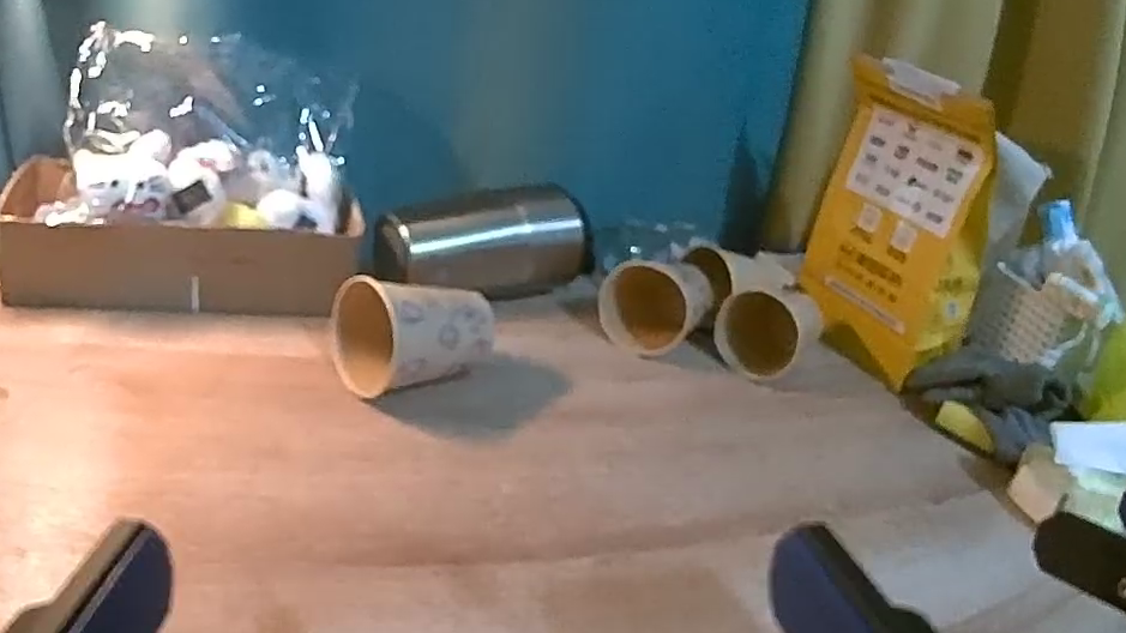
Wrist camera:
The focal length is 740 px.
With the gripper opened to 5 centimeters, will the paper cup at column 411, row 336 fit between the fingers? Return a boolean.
False

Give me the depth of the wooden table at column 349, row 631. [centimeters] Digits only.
28.3

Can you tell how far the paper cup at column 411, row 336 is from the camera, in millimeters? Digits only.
415

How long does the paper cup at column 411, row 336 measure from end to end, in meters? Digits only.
0.101

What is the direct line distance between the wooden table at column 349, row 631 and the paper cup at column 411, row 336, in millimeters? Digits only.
180

